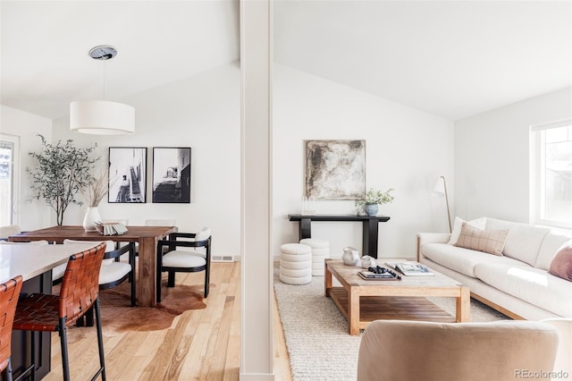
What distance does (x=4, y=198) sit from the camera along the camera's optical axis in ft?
14.4

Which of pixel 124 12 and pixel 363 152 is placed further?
pixel 363 152

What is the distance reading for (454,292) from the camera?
2.62 meters

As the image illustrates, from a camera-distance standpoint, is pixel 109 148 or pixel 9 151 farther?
pixel 109 148

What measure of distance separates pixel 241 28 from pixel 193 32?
7.96 feet

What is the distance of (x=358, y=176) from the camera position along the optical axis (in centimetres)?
536

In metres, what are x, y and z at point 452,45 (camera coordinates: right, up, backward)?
(1.75, 1.52, -3.40)

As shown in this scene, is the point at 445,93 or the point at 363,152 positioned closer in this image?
the point at 445,93

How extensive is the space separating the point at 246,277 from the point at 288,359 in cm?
80

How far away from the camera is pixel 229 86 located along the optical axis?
5336 mm

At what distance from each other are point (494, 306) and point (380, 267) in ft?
3.67

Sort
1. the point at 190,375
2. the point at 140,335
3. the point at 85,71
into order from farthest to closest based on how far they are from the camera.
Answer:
the point at 85,71, the point at 140,335, the point at 190,375

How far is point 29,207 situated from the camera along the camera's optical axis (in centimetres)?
475

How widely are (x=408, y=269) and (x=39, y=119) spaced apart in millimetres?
5541

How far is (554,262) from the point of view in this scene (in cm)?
278

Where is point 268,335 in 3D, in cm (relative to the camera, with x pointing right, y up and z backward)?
(-11, -90, -201)

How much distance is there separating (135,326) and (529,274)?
3.43 metres

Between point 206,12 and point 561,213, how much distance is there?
4.56 metres

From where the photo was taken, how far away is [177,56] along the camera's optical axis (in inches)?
179

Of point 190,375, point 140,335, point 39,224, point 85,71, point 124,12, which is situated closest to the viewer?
point 190,375

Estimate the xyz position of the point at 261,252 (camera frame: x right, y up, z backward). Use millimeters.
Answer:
(-153, -388, -2025)

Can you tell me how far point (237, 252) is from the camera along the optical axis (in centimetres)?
531

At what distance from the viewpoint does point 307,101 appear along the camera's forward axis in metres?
5.36
